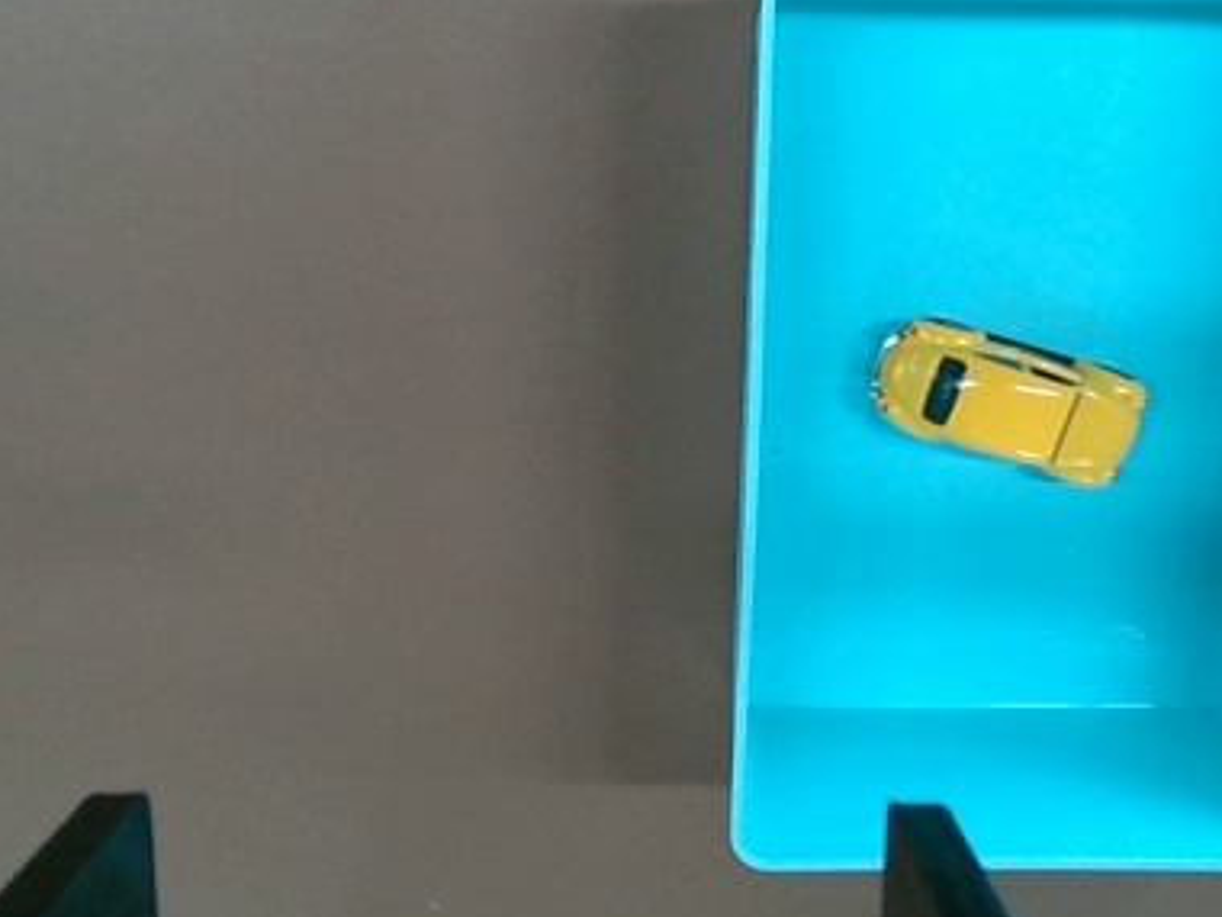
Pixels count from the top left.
the car at x=1001, y=397 major axis length (cm) = 10
breadth of the car at x=1001, y=397 (cm) = 5
